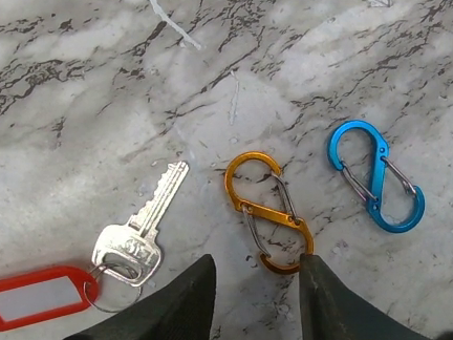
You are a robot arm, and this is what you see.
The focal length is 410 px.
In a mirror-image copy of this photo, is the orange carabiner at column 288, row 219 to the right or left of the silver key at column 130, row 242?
left
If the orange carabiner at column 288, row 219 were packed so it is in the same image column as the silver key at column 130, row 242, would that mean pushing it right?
no
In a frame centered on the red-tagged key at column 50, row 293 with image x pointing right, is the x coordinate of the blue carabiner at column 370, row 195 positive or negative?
positive
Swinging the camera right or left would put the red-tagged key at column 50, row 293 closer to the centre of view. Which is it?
left
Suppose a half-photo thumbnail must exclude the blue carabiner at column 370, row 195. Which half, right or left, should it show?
left
